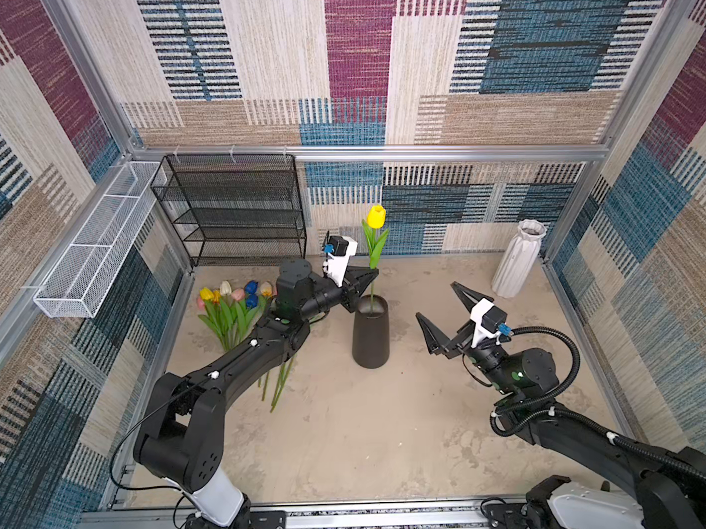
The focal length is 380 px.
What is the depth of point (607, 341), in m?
1.015
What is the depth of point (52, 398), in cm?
70.6
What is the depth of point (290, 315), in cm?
69.1
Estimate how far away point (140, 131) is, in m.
0.930
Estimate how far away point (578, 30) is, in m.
0.790
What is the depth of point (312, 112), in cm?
90.7
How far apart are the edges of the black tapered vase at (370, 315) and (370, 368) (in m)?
0.172
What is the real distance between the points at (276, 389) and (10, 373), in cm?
50.1
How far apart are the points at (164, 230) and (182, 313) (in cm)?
25.6
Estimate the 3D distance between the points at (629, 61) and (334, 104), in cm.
67.2
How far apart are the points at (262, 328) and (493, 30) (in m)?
0.767
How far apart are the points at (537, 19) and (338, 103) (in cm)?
44.4
